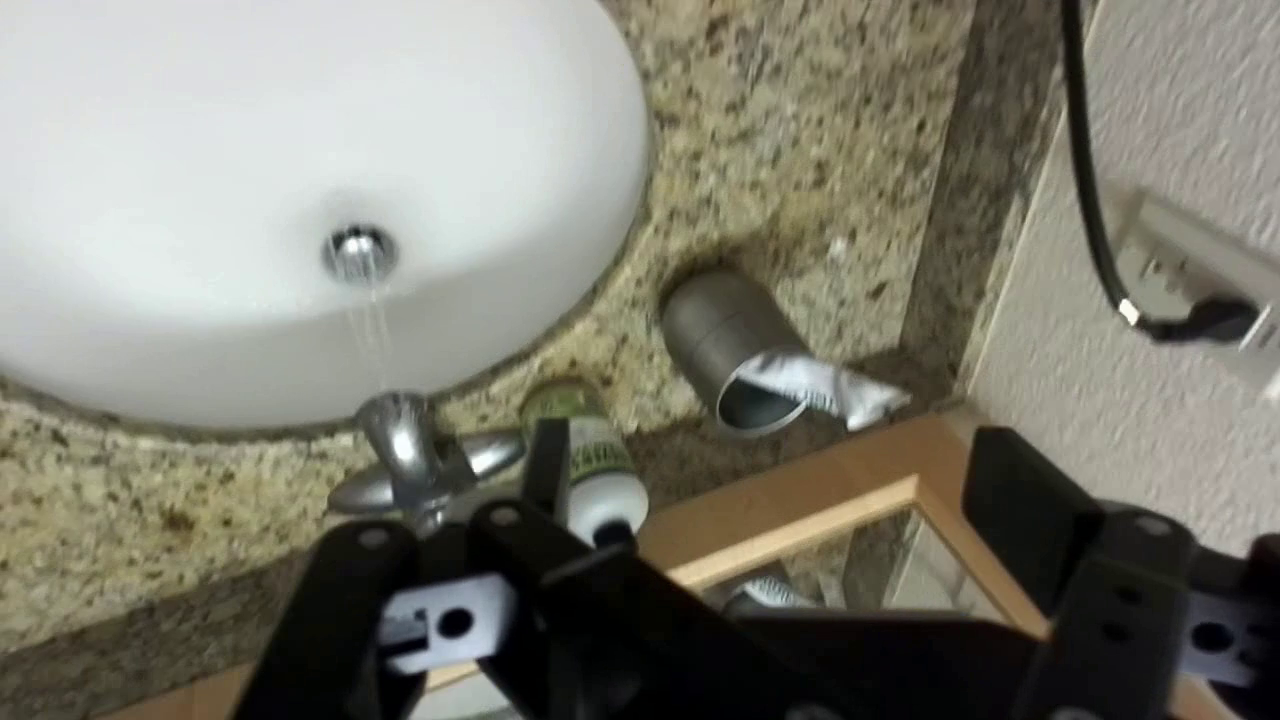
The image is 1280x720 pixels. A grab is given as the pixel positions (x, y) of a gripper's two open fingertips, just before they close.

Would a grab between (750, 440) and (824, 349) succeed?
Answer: Yes

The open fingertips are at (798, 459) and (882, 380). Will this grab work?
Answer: No

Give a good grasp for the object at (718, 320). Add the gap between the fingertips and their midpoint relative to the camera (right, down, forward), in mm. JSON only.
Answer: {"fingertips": [[760, 440], [841, 351]], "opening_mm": 90, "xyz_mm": [114, 24, 527]}

